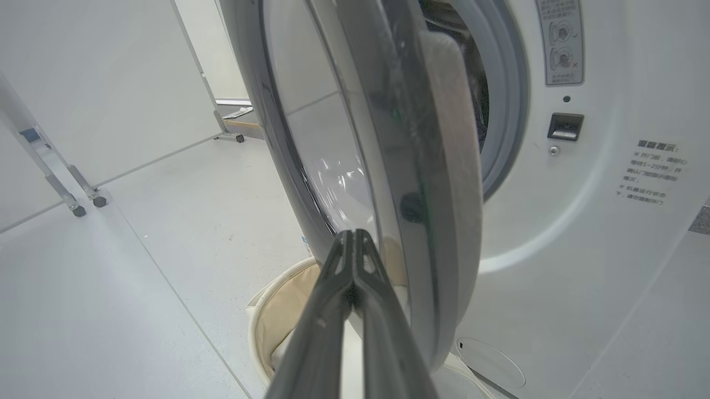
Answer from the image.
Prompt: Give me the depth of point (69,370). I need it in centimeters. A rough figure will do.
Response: 65 centimeters.

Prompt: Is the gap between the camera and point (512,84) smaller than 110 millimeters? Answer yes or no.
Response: No.

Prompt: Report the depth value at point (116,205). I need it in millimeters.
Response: 1503 millimeters.

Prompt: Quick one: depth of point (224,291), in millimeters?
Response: 815 millimeters.

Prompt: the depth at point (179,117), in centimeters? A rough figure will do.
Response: 203 centimeters.

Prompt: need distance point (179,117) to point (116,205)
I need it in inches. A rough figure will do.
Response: 33 inches.

